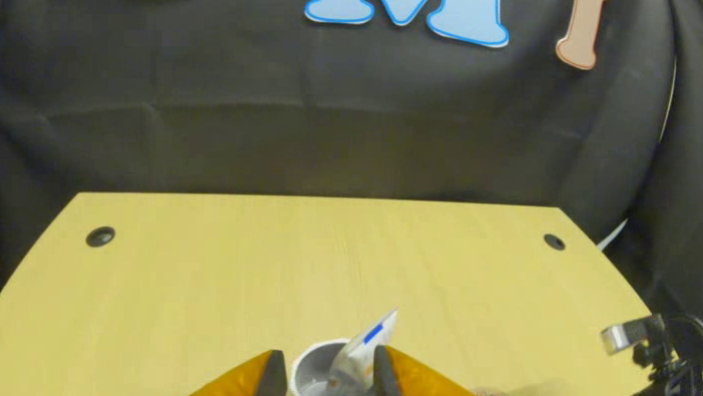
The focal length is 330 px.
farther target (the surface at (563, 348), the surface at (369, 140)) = surface at (369, 140)
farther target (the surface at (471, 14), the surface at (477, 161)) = surface at (477, 161)
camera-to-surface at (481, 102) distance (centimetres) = 63
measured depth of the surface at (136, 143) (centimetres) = 58
